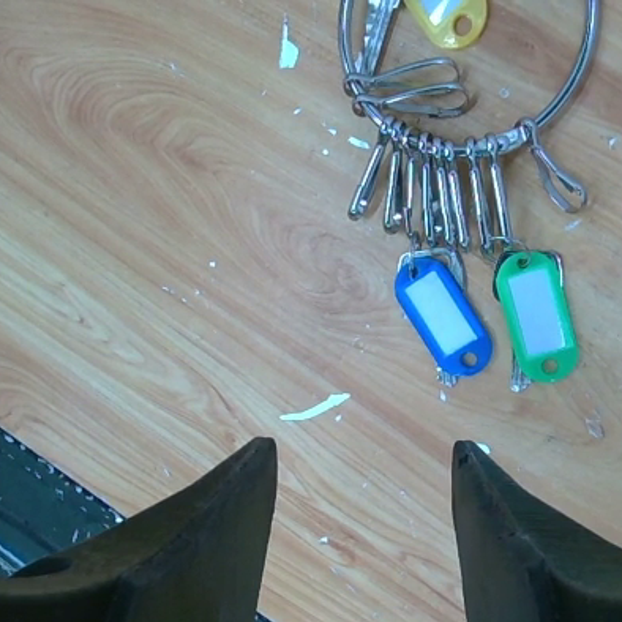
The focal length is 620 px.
Would panning the wrist camera slightly left bring the yellow tag located at 450,22 nearer the image centre?
=> no
Starting above the green tag located at 528,277, does the gripper need to move right in the image to reach the blue tag located at 430,296?
=> no
Scanning the photo from right to left, which object comes up first: the green tag located at 528,277 or the blue tag located at 430,296?
=> the green tag
Is a small leftward camera yaw a good way to centre the yellow tag located at 450,22?
=> no
In a Cartesian frame with y pointing up over the image, would subtracting the y of the blue tag located at 430,296 from the y of the yellow tag located at 450,22 give a negative or positive number?
=> positive
